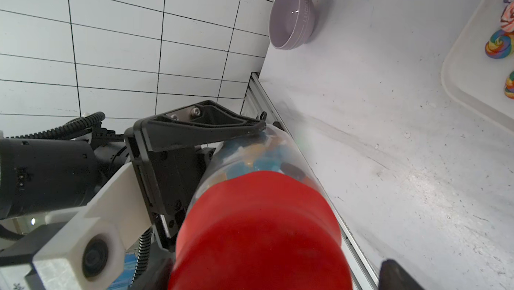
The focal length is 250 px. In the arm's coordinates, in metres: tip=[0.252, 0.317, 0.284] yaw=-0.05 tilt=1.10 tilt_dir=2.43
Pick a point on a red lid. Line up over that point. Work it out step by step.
Red lid: pixel (260, 256)
Where the gripper would land: (277, 273)
Gap right in the picture ≈ 0.015 m, after correcting for the viewing angle (in raw pixels, the point is left of the landing spot)
Gap up in the picture ≈ 0.014 m
Picture right, in the arm's axes = (cos(yaw), sin(yaw)) = (cos(-0.05), sin(-0.05)) = (0.999, -0.050)
Picture up, in the arm's axes = (-sin(yaw), cos(yaw)) = (0.050, 0.999)
Move = gap right * picture right + gap up * picture up = 0.015 * (0.999, -0.050) + 0.014 * (0.050, 0.999) = (0.016, 0.013) m
Target = tip + move = (0.252, 0.317) + (0.016, 0.013) = (0.268, 0.330) m
Length of the move = sqrt(0.016^2 + 0.013^2) = 0.021 m
Lined up to begin with (within 0.02 m)? 0.021 >= 0.02, so no
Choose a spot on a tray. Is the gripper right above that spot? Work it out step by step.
Tray: pixel (452, 79)
Where the gripper would land: (277, 273)
Gap right in the picture ≈ -0.039 m, after correcting for the viewing angle (in raw pixels, the point is right of the landing spot)
Gap up in the picture ≈ 0.129 m
Picture right, in the arm's axes = (cos(yaw), sin(yaw)) = (cos(-0.05), sin(-0.05)) = (0.999, -0.050)
Picture up, in the arm's axes = (-sin(yaw), cos(yaw)) = (0.050, 0.999)
Move = gap right * picture right + gap up * picture up = -0.039 * (0.999, -0.050) + 0.129 * (0.050, 0.999) = (-0.033, 0.131) m
Target = tip + move = (0.252, 0.317) + (-0.033, 0.131) = (0.219, 0.448) m
Length of the move = sqrt((-0.033)^2 + 0.131^2) = 0.135 m
Lined up (within 0.02 m)? 0.135 >= 0.02, so no
